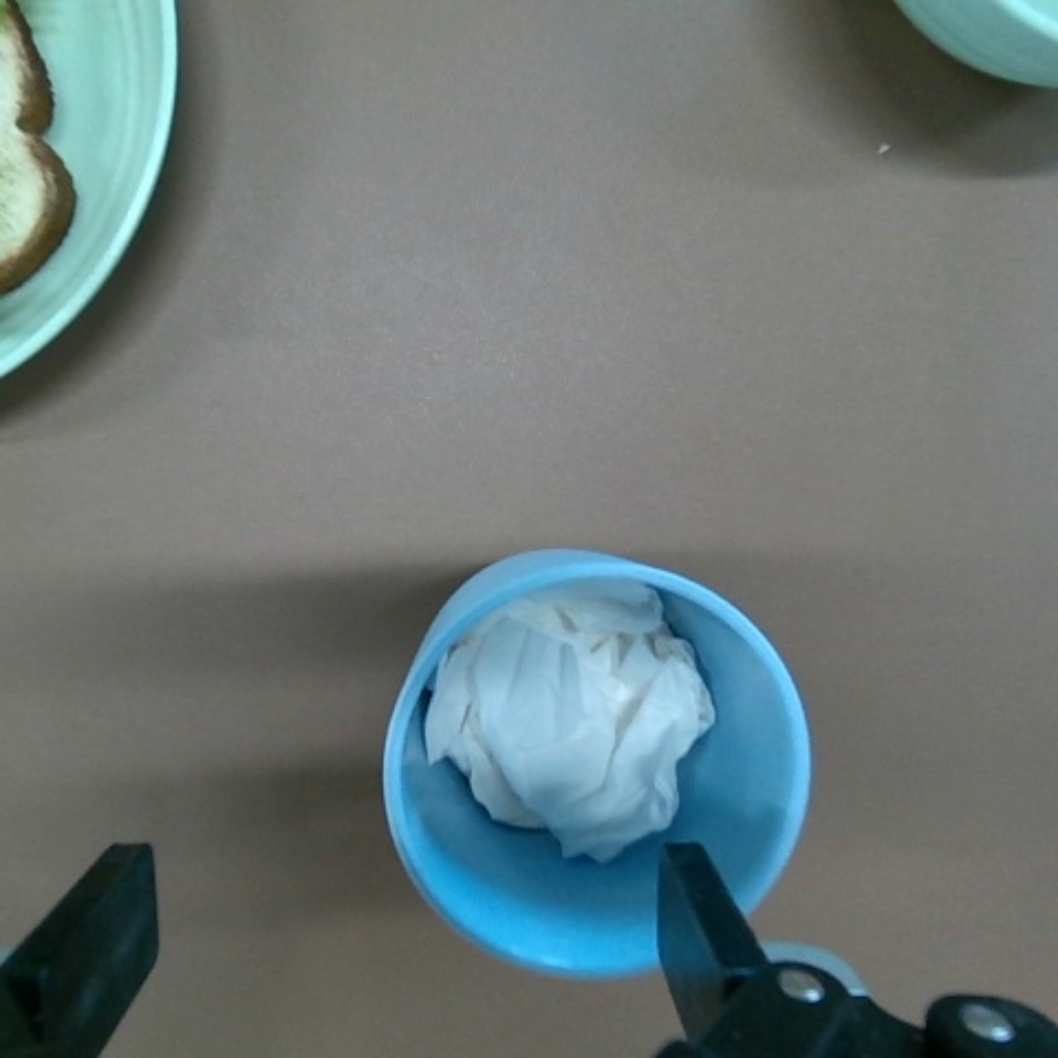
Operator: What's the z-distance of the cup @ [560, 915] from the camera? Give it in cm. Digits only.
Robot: 18.1
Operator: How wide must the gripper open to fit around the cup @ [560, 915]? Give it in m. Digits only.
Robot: 0.079
